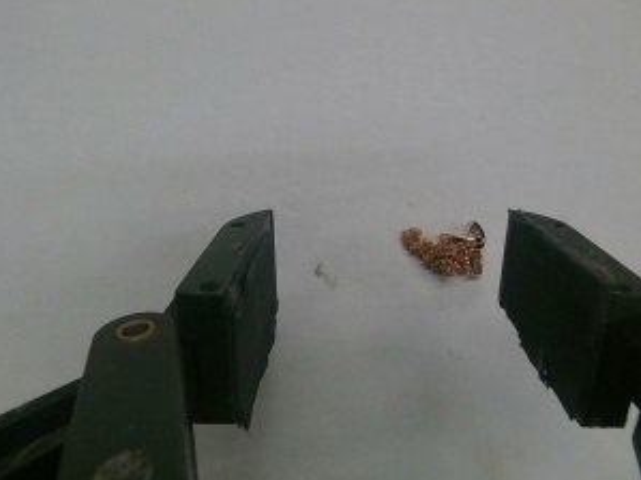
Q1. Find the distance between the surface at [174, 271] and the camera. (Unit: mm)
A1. 124mm, roughly.

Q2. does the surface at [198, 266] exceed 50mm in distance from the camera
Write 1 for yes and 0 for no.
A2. 1

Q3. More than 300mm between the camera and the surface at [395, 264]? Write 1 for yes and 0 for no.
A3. 0

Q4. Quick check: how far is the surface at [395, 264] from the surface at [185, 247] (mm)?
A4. 58mm

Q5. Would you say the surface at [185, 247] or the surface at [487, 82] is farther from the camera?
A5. The surface at [487, 82], I'd say.

